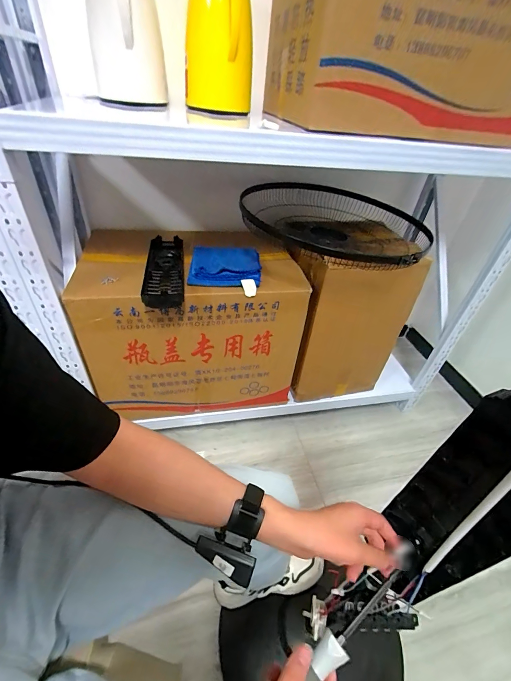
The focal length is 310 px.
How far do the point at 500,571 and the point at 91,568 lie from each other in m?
1.033

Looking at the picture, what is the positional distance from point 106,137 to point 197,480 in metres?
0.558

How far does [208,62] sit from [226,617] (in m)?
1.386

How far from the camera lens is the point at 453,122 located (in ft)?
2.135

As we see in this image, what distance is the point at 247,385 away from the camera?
962mm

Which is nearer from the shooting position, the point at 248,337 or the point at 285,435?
the point at 248,337

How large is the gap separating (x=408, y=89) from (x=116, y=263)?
0.734 m

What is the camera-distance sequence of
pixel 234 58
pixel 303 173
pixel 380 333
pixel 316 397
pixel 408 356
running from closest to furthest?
1. pixel 234 58
2. pixel 303 173
3. pixel 380 333
4. pixel 316 397
5. pixel 408 356

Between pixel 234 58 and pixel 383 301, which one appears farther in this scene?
pixel 383 301

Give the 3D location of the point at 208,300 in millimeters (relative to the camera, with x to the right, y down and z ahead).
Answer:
(-113, -96, 744)

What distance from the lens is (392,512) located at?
0.388m

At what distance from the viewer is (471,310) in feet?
3.137

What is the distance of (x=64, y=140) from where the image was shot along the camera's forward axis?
518 millimetres

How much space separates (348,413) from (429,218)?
0.794 m

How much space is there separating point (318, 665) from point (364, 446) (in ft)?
2.966

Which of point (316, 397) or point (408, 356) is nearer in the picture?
point (316, 397)

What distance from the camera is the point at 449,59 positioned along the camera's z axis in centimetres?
52.3

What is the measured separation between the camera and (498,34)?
0.500m

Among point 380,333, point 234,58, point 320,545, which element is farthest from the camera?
point 380,333

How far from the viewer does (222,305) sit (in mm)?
754

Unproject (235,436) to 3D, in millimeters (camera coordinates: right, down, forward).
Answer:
(-71, 347, 1122)

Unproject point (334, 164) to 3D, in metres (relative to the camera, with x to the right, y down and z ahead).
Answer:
(0.151, -0.336, 0.592)

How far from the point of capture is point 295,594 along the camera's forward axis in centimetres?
74.3
